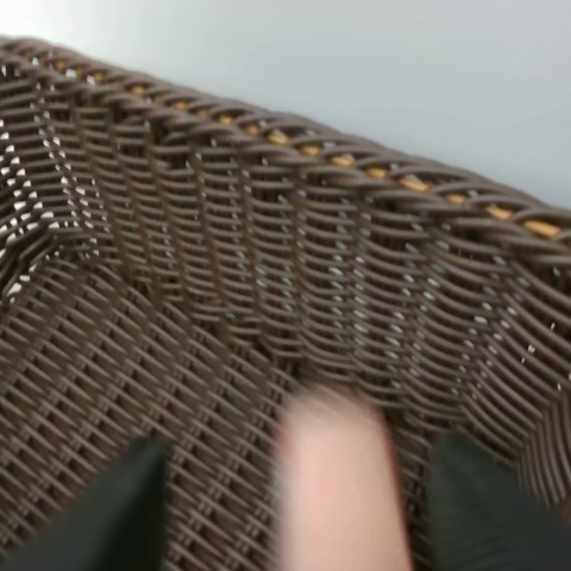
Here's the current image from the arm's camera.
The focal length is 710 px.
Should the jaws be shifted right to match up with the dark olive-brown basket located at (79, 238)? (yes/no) no
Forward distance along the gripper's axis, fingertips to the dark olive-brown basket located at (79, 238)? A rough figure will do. about 20cm
